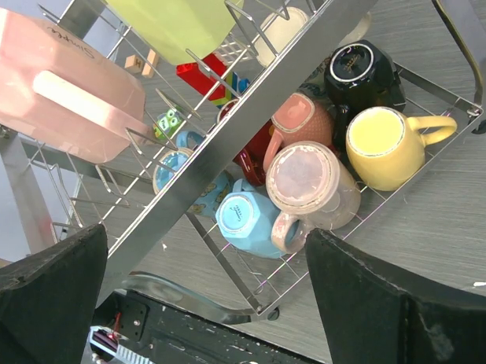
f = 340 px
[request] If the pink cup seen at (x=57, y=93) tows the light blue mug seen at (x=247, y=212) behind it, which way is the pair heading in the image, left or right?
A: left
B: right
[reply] A
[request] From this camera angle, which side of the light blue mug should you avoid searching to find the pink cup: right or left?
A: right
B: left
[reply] A
